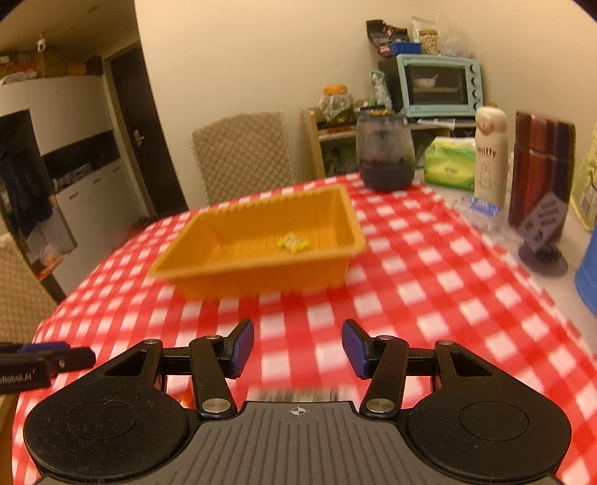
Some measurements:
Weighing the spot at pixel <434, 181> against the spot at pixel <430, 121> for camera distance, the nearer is the spot at pixel <434, 181>.
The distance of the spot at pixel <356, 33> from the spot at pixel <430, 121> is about 62.4 cm.
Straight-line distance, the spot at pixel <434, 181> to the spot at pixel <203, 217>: 49.2 cm.
